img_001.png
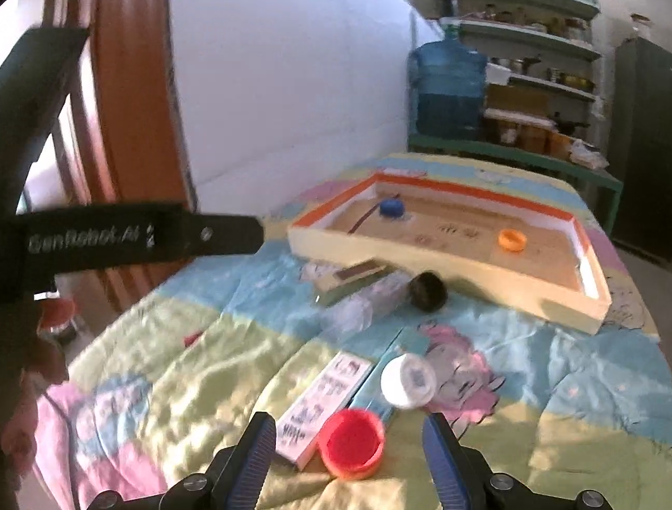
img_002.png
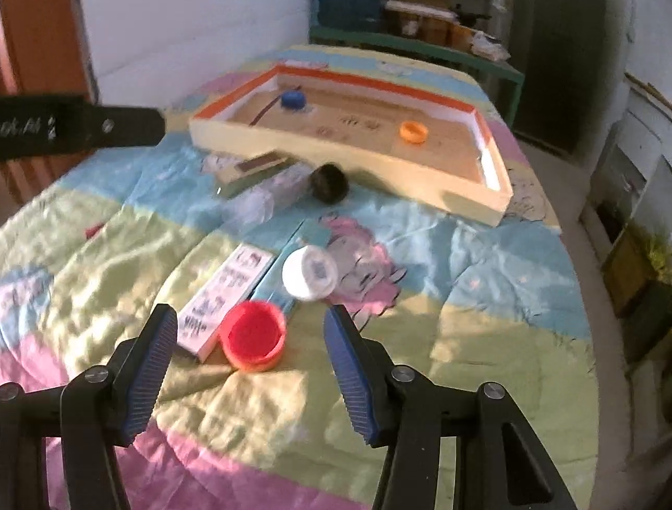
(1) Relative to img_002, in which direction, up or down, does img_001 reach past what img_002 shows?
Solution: Up.
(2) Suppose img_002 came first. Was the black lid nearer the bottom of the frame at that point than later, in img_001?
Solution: No.
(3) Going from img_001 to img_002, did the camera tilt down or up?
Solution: Down.
